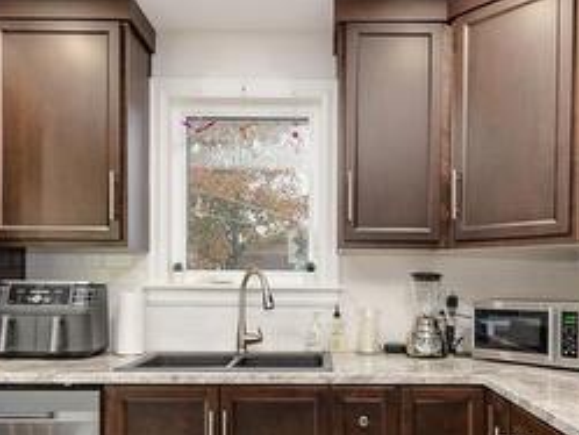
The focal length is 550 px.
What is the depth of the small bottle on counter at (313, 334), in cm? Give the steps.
Endpoints: (315, 312), (315, 351)
True size ≈ 18.5 cm
Size in pixels = 351 - 312 = 39 px
Depth = focal length × true size / size in pixels = 550 × 18.5 / 39 = 260.9 cm
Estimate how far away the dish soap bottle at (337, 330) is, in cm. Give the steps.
Endpoints: (338, 302), (336, 352)
True size ≈ 23.2 cm
Size in pixels = √((338 - 336)² + (352 - 302)²) = 50 px
Depth = focal length × true size / size in pixels = 550 × 23.2 / 50 = 255.2 cm
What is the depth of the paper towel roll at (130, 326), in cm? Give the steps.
Endpoints: (130, 289), (130, 355)
True size ≈ 30.6 cm
Size in pixels = 355 - 289 = 66 px
Depth = focal length × true size / size in pixels = 550 × 30.6 / 66 = 255.0 cm
